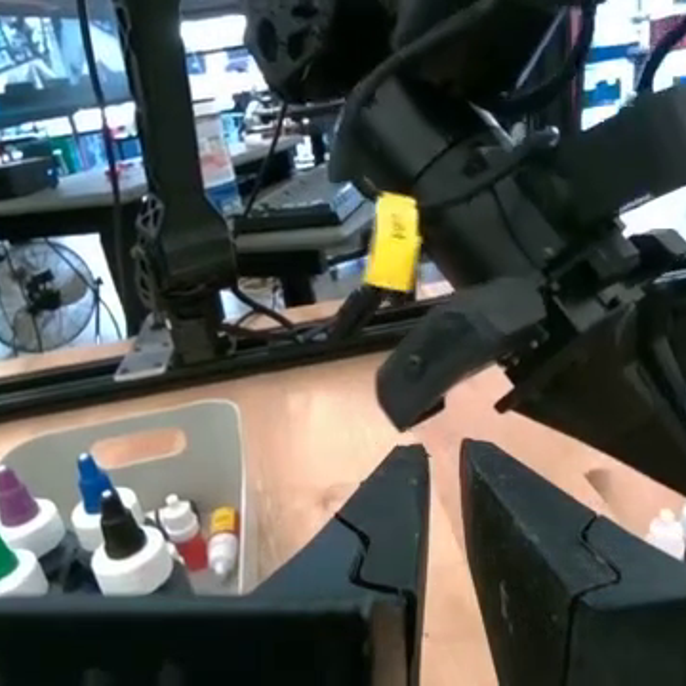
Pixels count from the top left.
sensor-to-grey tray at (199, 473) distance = 0.385m
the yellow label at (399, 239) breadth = 0.017m
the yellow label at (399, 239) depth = 0.222m
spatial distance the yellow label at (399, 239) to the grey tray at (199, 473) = 0.234m
